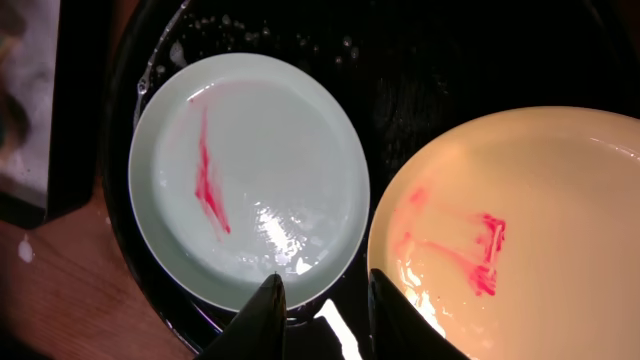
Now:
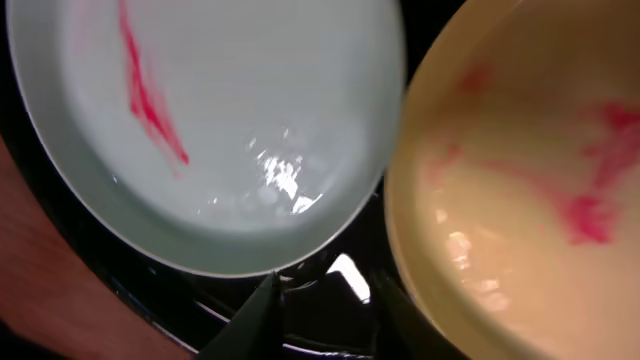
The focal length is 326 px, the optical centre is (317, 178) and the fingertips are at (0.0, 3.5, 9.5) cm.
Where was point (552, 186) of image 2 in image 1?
[462, 260]
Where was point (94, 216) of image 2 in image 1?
[158, 263]
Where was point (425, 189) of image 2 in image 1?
[390, 259]
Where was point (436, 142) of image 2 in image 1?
[397, 231]
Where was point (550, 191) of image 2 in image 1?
[461, 263]
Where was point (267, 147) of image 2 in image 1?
[285, 228]
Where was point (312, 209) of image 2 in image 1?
[310, 271]
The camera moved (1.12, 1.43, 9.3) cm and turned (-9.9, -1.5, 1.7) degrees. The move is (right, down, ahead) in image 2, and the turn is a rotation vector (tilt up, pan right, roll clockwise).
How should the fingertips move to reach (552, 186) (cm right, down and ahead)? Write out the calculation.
In image 1: (462, 260)
Lens distortion: small
Corrected for the turn = (462, 260) rotated by (9.9, 1.5, -1.7) degrees = (470, 198)
Shift in x = 470 - 552 = -82 px
Pixels from centre = 470 - 317 = 153 px
Depth = (focal length · move right - pixels from centre · move ahead) / shift = (326 · 1.12 - 153 · 9.3) / (-82) = (365.12 - 1422.9) / (-82) = -1057.78 / (-82) = 12.9 cm
Right of the camera = (x - centre x) · depth / focal length = (552 - 317) · 12.9 / 326 = 9.3 cm
Down from the camera = (y - centre y) · depth / focal length = (186 - 178) · 12.9 / 326 = 0.3 cm
Offset = (right, down, depth) - fingertips = (9.3, 0.3, 12.9) - (0.0, 3.5, 9.5) = (9.3, -3.2, 3.4) cm
Is that point where the fingertips would close? no
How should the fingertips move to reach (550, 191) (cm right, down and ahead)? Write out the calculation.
In image 1: (461, 263)
Lens distortion: small
Corrected for the turn = (461, 263) rotated by (9.9, 1.5, -1.7) degrees = (469, 201)
Shift in x = 469 - 550 = -81 px
Pixels from centre = 469 - 317 = 152 px
Depth = (focal length · move right - pixels from centre · move ahead) / shift = (326 · 1.12 - 152 · 9.3) / (-81) = (365.12 - 1413.6) / (-81) = -1048.48 / (-81) = 12.9 cm
Right of the camera ≈ 9.4 cm
Down from the camera ≈ 0.5 cm
Offset = (right, down, depth) - fingertips = (9.4, 0.5, 12.9) - (0.0, 3.5, 9.5) = (9.4, -3.0, 3.4) cm
Is that point where the fingertips would close? no
